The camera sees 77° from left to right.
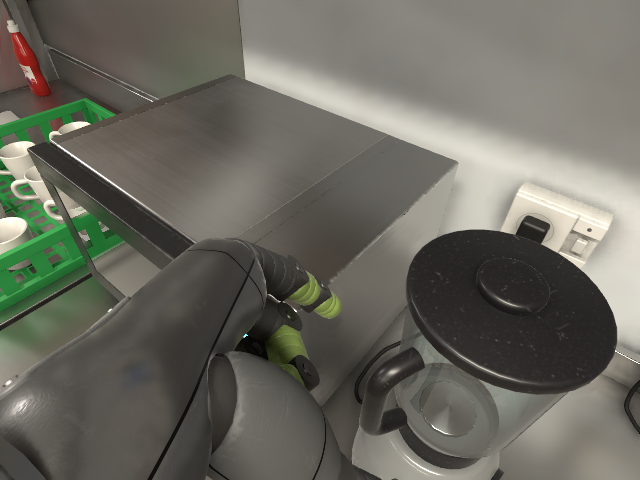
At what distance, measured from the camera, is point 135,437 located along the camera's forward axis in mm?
70

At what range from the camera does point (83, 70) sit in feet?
4.309

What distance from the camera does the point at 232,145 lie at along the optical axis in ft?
1.959

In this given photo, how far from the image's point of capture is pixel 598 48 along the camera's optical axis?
18.32 inches

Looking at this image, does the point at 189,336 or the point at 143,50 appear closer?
the point at 189,336

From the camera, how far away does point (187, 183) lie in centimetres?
52.4

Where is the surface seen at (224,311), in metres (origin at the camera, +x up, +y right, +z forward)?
(-0.019, -0.025, 0.108)

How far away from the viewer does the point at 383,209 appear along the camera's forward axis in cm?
49.5

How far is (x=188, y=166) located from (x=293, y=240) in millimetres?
208

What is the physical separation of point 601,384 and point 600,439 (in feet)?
0.316

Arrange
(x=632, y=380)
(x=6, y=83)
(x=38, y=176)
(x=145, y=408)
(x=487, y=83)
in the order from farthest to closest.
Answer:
(x=6, y=83) → (x=38, y=176) → (x=632, y=380) → (x=487, y=83) → (x=145, y=408)

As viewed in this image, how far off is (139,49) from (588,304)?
1.171 meters

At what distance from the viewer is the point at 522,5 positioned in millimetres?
490

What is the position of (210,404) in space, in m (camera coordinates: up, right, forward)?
(-0.036, -0.024, 0.089)

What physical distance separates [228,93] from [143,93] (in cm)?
57.9

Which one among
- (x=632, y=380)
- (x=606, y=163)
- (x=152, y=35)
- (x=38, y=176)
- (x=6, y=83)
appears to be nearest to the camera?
(x=606, y=163)

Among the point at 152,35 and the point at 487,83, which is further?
the point at 152,35

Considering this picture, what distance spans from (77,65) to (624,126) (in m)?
1.491

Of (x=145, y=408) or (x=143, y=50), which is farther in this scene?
(x=143, y=50)

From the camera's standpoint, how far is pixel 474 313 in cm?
28.4

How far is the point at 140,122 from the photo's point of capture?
0.642 m

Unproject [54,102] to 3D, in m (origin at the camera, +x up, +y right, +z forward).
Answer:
(0.452, -0.874, 1.335)

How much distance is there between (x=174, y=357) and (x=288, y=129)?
1.930 ft
